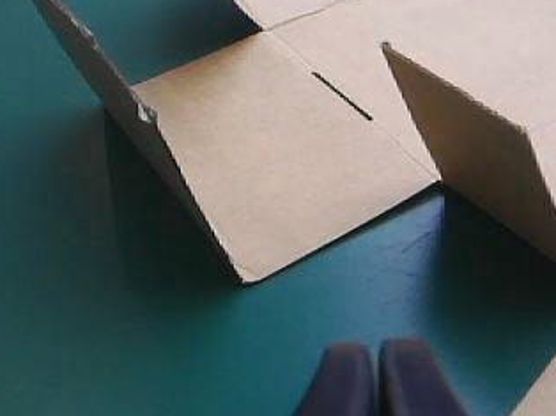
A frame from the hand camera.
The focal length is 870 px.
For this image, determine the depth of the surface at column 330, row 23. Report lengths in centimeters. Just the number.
52.0
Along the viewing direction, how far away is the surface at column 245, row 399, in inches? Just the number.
13.0
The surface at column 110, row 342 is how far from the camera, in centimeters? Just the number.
36.2
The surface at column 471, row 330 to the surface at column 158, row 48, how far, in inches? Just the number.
11.0
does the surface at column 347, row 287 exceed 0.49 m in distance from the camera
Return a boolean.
false
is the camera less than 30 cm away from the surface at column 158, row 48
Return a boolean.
false
